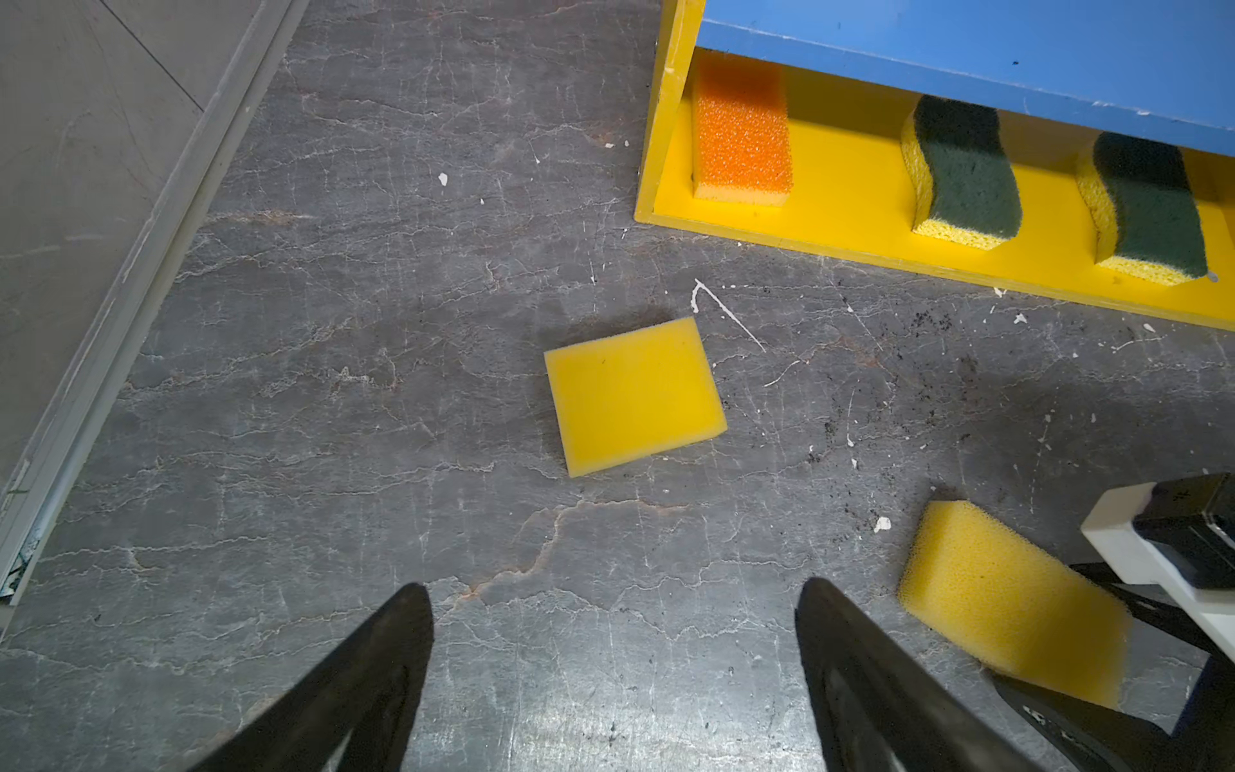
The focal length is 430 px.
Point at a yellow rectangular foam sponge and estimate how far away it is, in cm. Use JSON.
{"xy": [1005, 601], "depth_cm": 25.3}
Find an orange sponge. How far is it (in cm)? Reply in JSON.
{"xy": [743, 165], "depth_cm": 31.1}
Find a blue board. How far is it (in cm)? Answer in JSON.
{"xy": [1116, 65], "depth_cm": 20.7}
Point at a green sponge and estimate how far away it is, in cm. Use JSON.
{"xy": [958, 165], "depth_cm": 32.3}
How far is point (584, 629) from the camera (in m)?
0.248
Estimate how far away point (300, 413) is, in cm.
26.8
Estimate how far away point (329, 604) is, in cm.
24.0
